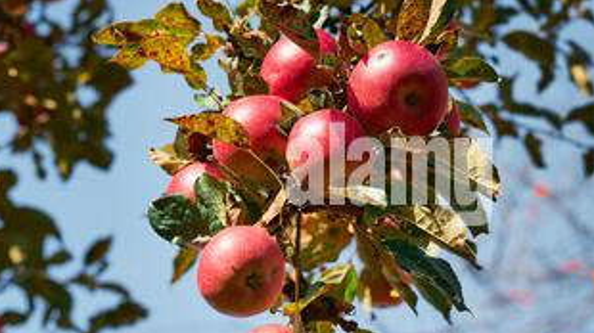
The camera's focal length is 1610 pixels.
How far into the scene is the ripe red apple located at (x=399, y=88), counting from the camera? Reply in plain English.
Roughly 115.3 cm.
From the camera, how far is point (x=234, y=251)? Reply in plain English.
The depth is 115.1 cm.
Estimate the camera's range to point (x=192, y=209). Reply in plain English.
That's 119.9 cm.
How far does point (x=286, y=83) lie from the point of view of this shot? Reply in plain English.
Looks like 124.2 cm.
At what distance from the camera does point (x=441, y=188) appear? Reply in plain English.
118.5 cm, roughly.
